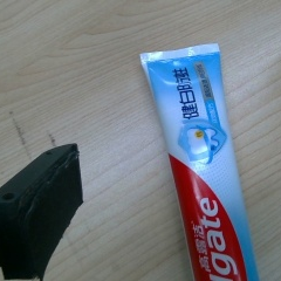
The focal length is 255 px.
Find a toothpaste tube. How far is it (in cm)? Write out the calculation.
Location: (203, 176)
Endpoints: (172, 171), (236, 160)
Span in the image = √((236 - 172)² + (171 - 160)²) = 65 px
Actual span ≈ 4.1 cm
Depth = focal length · actual span / span in the image = 255 · 4.1 / 65 = 16.1 cm
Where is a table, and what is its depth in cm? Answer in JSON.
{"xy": [30, 70], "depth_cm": 20.1}
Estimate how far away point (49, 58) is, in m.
0.202
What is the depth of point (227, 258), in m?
0.147
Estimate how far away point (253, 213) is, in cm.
17.5
